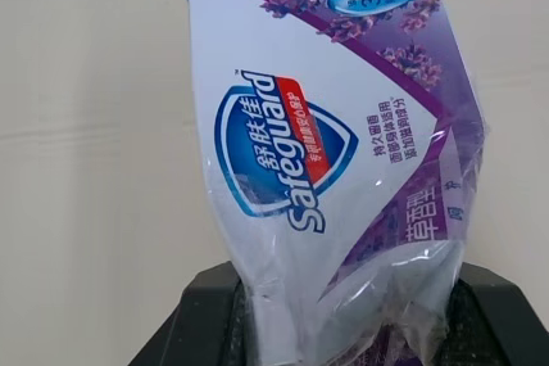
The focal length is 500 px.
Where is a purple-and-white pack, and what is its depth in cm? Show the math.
Position in the image: (340, 120)
Opposite edges: (205, 179), (481, 124)
Span in pixels = √((481 − 205)² + (179 − 124)²) = 281 px
True span ≈ 5.3 cm
Depth = focal length × true span ÷ span in pixels = 500 × 5.3 ÷ 281 = 9.4 cm
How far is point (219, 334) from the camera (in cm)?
6.9
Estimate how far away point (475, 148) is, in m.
0.09
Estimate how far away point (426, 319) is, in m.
0.08
